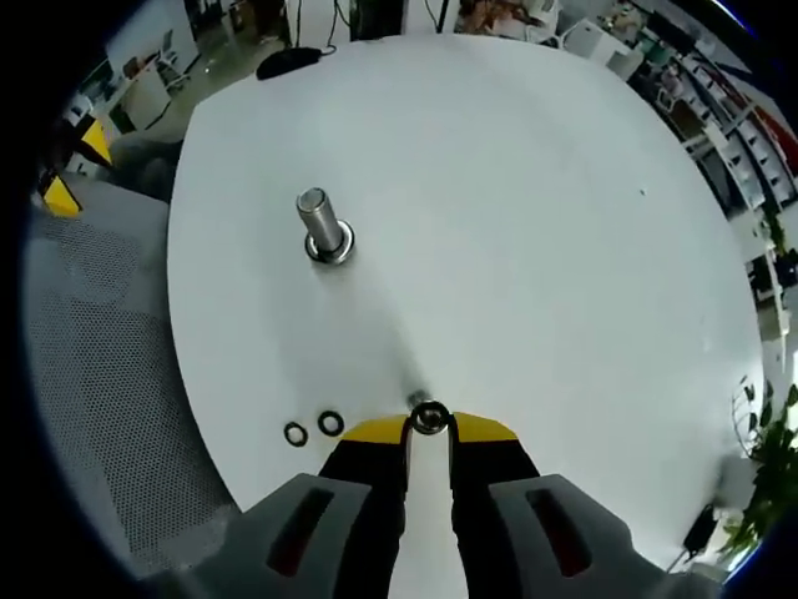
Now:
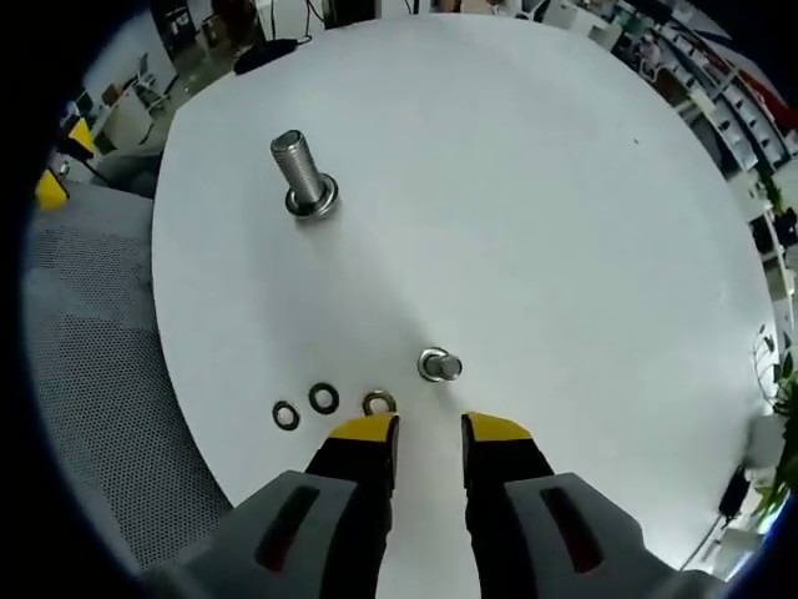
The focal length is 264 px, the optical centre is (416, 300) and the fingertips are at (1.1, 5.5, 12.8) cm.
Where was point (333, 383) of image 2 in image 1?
[339, 412]
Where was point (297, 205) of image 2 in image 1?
[316, 250]
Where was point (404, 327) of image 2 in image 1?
[406, 366]
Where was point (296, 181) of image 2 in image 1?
[317, 234]
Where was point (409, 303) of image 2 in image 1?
[412, 350]
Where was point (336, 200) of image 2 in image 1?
[352, 248]
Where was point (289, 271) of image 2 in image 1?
[305, 311]
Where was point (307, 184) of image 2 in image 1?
[327, 235]
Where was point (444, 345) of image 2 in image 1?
[439, 394]
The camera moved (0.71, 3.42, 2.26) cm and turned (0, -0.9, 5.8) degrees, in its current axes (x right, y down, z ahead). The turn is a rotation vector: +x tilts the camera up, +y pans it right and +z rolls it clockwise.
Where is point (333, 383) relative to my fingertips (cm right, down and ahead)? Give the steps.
Match in image 1: (339, 412)
Lens distortion: too large to triangulate
Estimated depth ≈ 14.7 cm
Right of the camera ≈ -5.0 cm
Down from the camera ≈ 5.0 cm
Offset = (right, down, depth) − fingertips = (-5.0, 5.0, 14.7) − (1.1, 5.5, 12.8) = (-6.1, -0.5, 1.9) cm
Between the fingers? no
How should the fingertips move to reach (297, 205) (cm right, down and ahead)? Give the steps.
Match in image 1: (316, 250)
Lens distortion: too large to triangulate
Estimated depth ≈ 15.5 cm
Right of the camera ≈ -7.9 cm
Down from the camera ≈ -6.4 cm
Offset = (right, down, depth) − fingertips = (-7.9, -6.4, 15.5) − (1.1, 5.5, 12.8) = (-9.0, -11.9, 2.7) cm
Between the fingers? no
